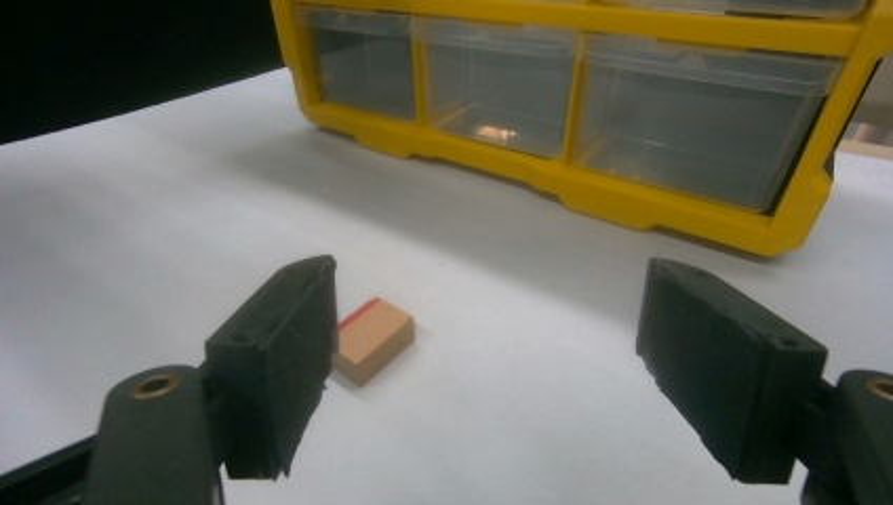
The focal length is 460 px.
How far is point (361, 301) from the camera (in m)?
0.23
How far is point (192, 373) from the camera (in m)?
0.06
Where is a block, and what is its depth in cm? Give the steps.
Location: (371, 339)
Endpoints: (349, 316), (391, 361)
Size in pixels = sqrt((391 - 349)^2 + (361 - 316)^2) = 62 px
Physical size: about 2.7 cm
Depth = focal length * physical size / size in pixels = 460 * 2.7 / 62 = 20.0 cm
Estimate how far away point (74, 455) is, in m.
0.06
